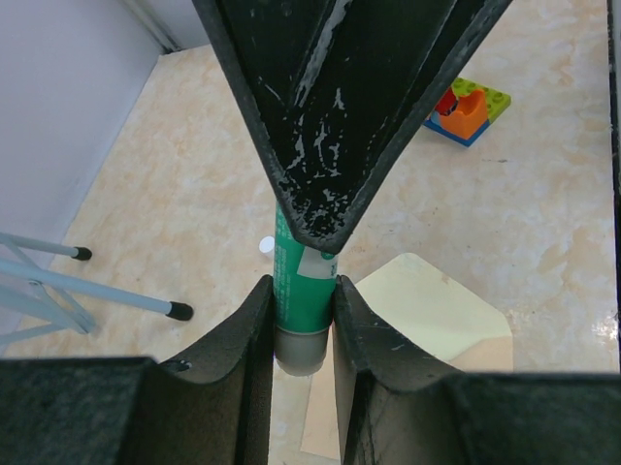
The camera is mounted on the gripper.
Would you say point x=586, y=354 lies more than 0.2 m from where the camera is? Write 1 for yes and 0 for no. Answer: 1
